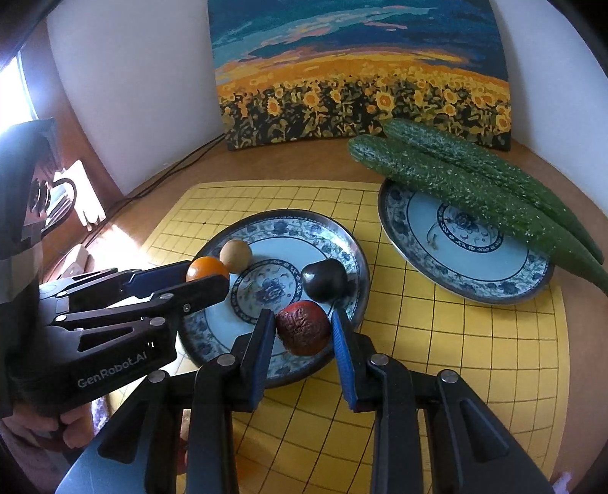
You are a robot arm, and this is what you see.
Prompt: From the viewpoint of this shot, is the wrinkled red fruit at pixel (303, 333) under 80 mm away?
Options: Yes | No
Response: No

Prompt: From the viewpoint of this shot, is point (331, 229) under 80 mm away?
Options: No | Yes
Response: No

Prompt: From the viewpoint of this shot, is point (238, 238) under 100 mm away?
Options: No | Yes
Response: No

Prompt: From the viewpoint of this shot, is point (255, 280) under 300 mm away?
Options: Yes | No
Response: Yes

